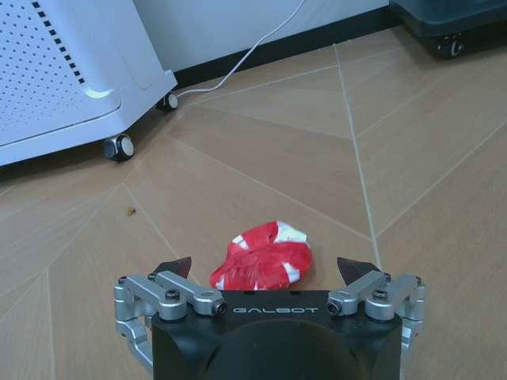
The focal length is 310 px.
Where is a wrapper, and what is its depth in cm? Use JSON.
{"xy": [265, 255], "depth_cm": 25.5}
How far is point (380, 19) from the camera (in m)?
0.87
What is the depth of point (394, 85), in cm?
54.5
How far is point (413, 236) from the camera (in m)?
0.27
